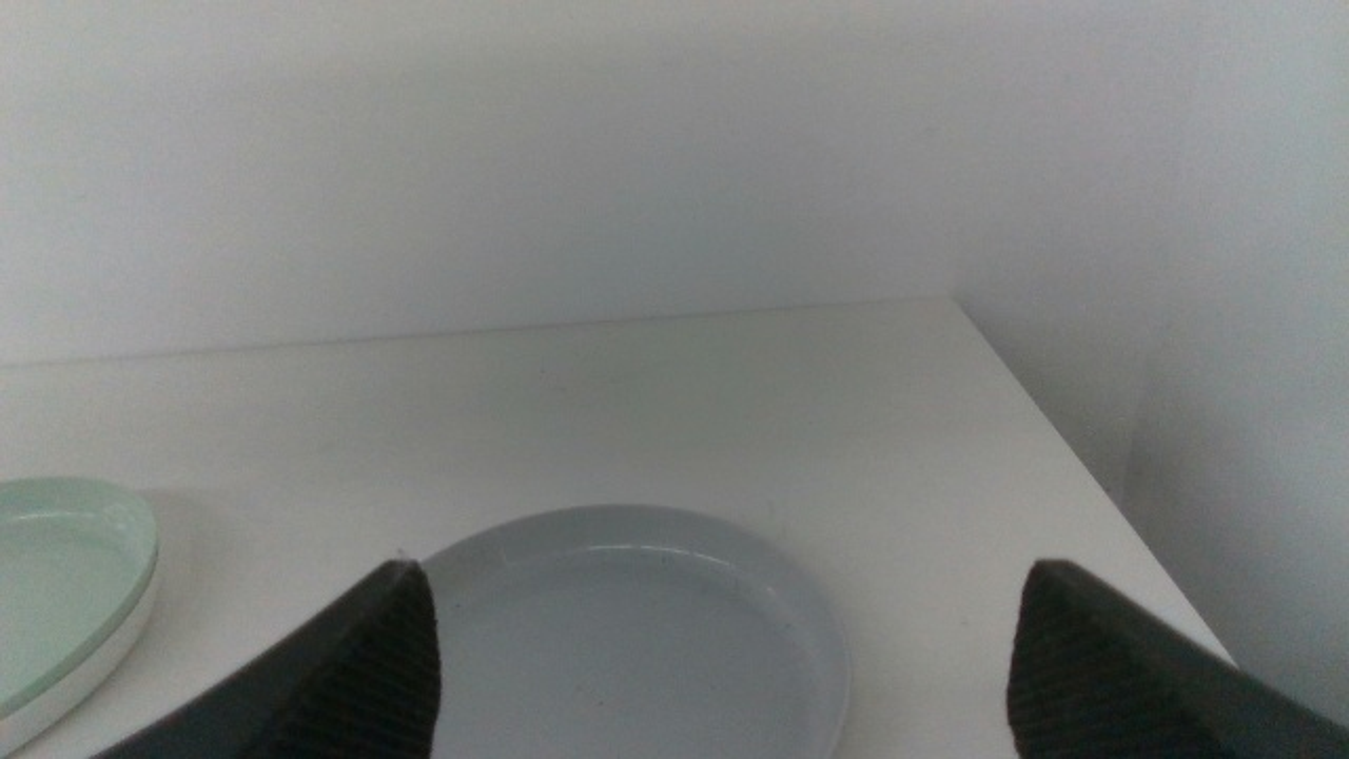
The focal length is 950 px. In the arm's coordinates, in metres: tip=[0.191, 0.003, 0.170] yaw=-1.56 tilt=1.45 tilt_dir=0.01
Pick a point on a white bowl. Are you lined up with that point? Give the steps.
White bowl: at (125, 633)
Going straight down, the gripper lands: below the picture
Offset right in the picture: about -0.230 m
Offset up in the picture: about 0.201 m
Picture right, in the arm's axes = (cos(yaw), sin(yaw)) = (cos(-1.56), sin(-1.56)) = (0.011, -1.000)
Picture up, in the arm's axes = (-sin(yaw), cos(yaw)) = (1.000, 0.011)
Move = offset right * picture right + offset up * picture up = -0.230 * (0.011, -1.000) + 0.201 * (1.000, 0.011) = (0.198, 0.232) m
New position = tip + move = (0.191, 0.003) + (0.198, 0.232) = (0.389, 0.235) m
Distance to move = sqrt(0.198^2 + 0.232^2) = 0.305 m
Lined up (within 0.02 m)? 0.305 >= 0.02, so no
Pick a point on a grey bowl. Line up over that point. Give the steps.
Grey bowl: at (612, 633)
Going straight down, the gripper lands: below the picture
Offset right in the picture: about -0.036 m
Offset up in the picture: about 0.194 m
Picture right, in the arm's axes = (cos(yaw), sin(yaw)) = (cos(-1.56), sin(-1.56)) = (0.011, -1.000)
Picture up, in the arm's axes = (-sin(yaw), cos(yaw)) = (1.000, 0.011)
Move = offset right * picture right + offset up * picture up = -0.036 * (0.011, -1.000) + 0.194 * (1.000, 0.011) = (0.194, 0.038) m
New position = tip + move = (0.191, 0.003) + (0.194, 0.038) = (0.385, 0.041) m
Distance to move = sqrt(0.194^2 + 0.038^2) = 0.198 m
Lined up to begin with (within 0.02 m)? 0.198 >= 0.02, so no
